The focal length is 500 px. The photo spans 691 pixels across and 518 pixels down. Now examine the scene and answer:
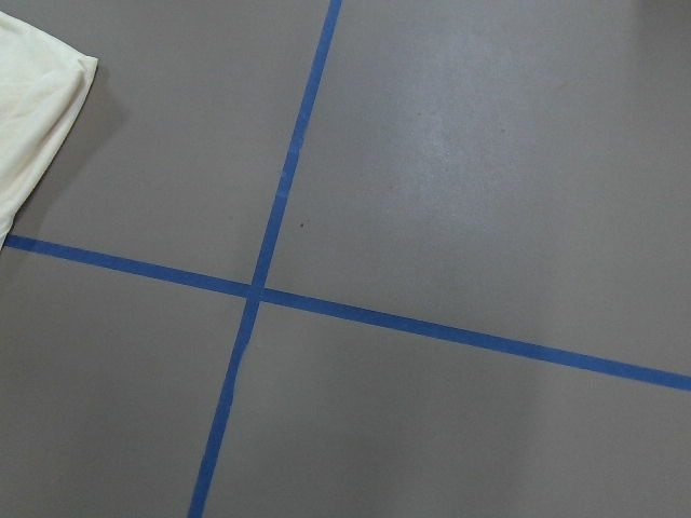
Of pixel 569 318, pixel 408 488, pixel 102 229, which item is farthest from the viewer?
pixel 102 229

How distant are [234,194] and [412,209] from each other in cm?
13.7

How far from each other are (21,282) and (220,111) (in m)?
0.198

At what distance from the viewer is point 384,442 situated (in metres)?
0.336

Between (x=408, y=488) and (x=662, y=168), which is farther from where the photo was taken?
(x=662, y=168)

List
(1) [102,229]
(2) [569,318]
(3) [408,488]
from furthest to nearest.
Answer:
(1) [102,229] → (2) [569,318] → (3) [408,488]

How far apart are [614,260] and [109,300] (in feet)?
1.216

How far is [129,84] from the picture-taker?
1.343 feet

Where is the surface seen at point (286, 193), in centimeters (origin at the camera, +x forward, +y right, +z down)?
(38.3, -4.6, -4.9)

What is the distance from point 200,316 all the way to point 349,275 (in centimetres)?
11.2

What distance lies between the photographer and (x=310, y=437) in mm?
338

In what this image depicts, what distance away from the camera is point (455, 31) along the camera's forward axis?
0.416 m

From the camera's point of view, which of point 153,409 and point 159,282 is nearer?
point 153,409

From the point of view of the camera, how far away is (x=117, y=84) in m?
0.410

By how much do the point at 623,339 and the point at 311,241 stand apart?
0.764ft

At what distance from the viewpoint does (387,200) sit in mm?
380

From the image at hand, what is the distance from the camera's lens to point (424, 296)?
0.361 meters

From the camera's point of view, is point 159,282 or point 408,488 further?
point 159,282

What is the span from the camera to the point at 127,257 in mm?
372

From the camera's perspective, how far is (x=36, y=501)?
0.331m

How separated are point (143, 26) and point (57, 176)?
147mm

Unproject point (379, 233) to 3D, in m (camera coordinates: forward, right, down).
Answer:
(0.374, 0.024, -0.018)

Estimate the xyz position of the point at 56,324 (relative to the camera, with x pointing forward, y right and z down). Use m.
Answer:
(0.361, -0.210, 0.048)
